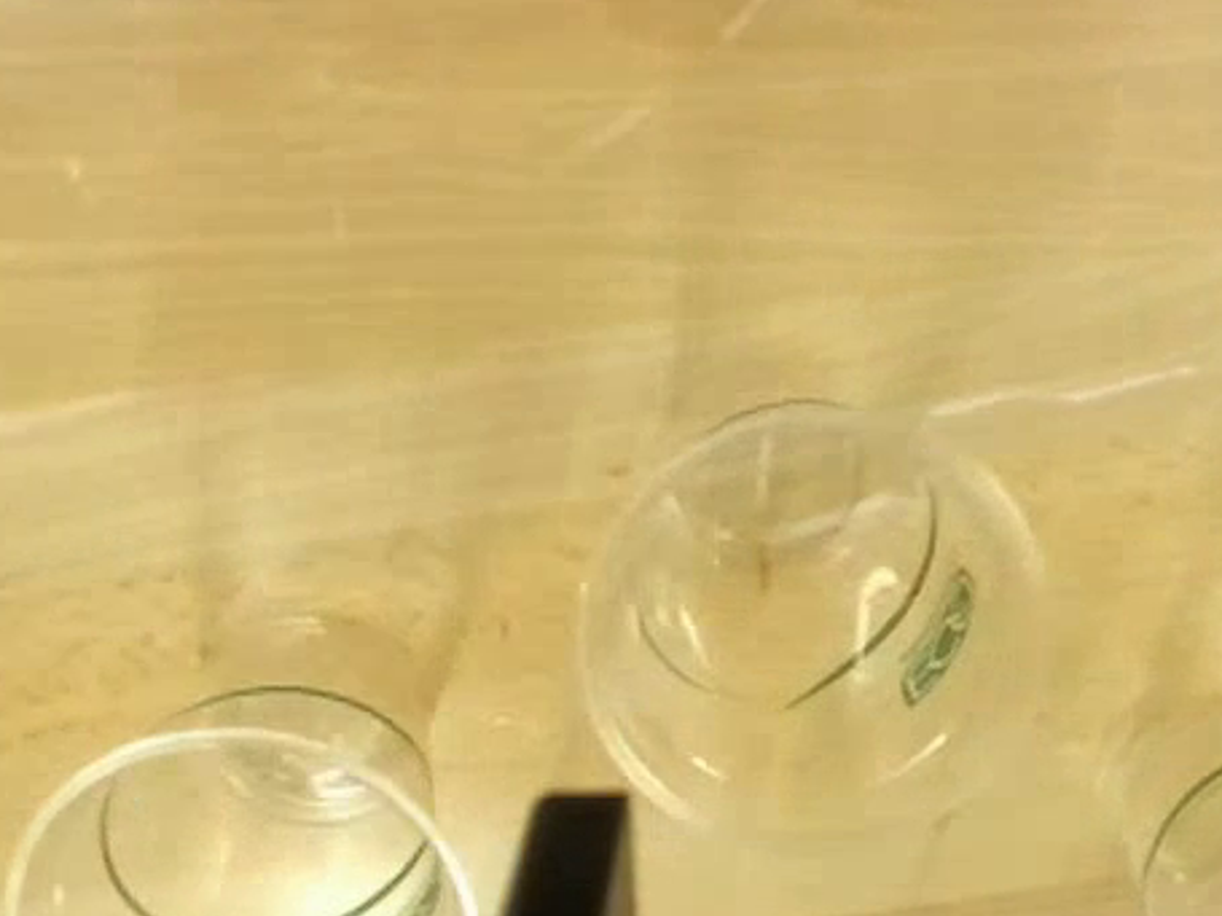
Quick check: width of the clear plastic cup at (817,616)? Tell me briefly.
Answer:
Best guess: 12cm.
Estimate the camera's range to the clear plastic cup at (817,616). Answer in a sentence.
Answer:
It's about 50cm away.
